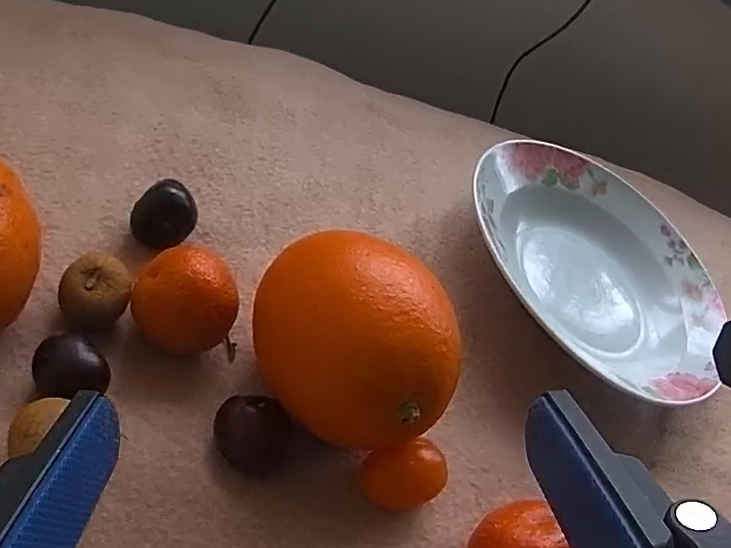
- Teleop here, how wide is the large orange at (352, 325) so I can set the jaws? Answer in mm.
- 61 millimeters
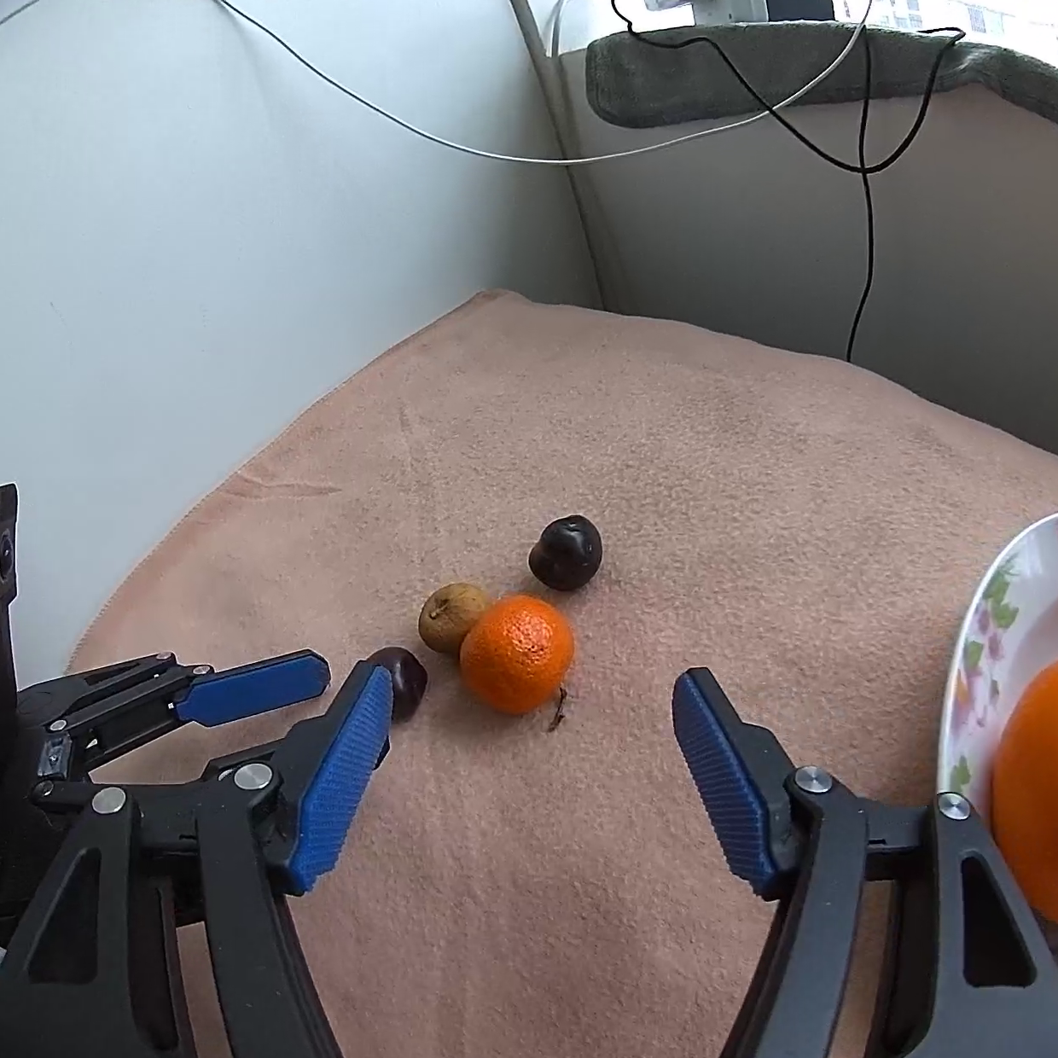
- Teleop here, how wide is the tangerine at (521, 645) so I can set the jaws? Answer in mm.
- 31 millimeters
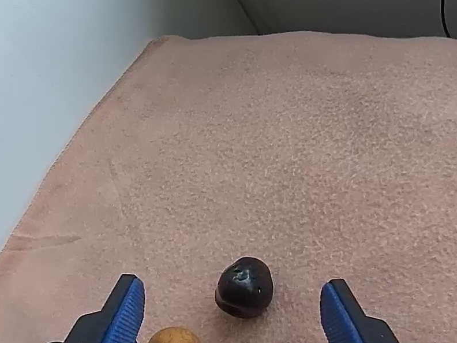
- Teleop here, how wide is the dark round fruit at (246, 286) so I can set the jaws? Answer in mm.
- 23 millimeters
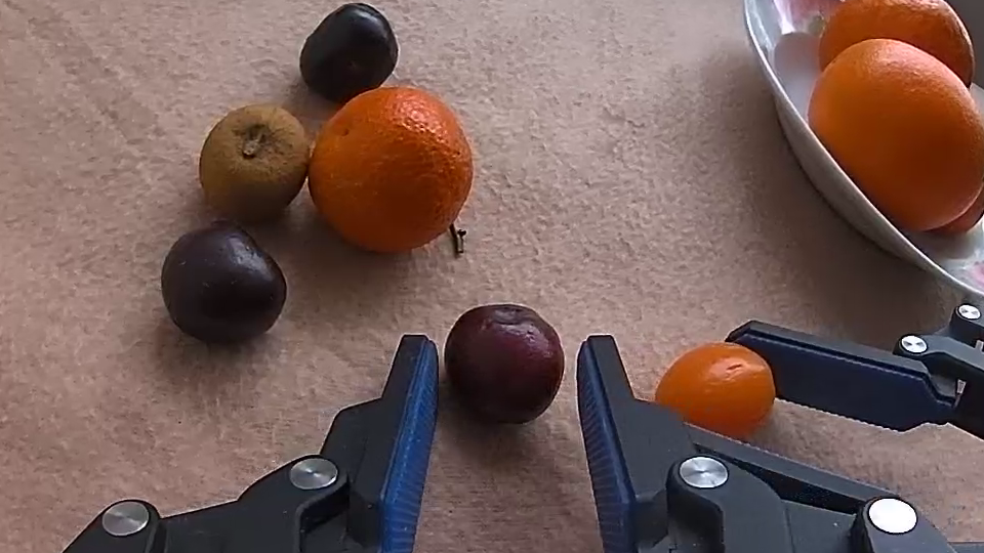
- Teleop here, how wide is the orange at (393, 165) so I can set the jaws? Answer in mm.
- 35 millimeters
